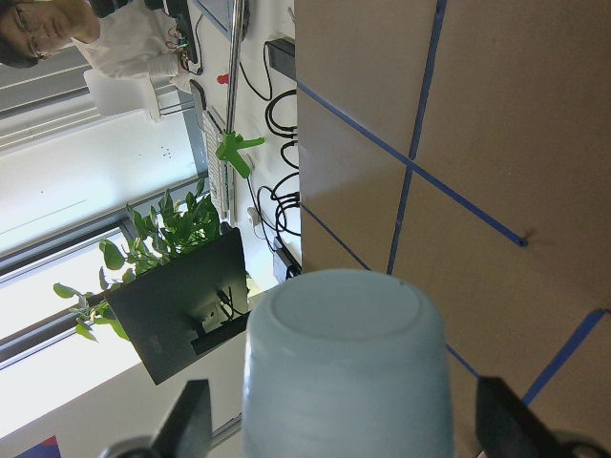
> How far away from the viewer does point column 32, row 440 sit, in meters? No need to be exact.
Somewhere near 2.28 meters.
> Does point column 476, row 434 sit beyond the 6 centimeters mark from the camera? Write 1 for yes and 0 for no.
1
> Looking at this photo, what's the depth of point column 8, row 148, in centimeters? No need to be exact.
312 centimeters, roughly.
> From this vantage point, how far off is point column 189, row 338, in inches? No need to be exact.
About 45 inches from the camera.
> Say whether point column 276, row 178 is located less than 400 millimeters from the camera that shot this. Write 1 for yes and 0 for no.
0
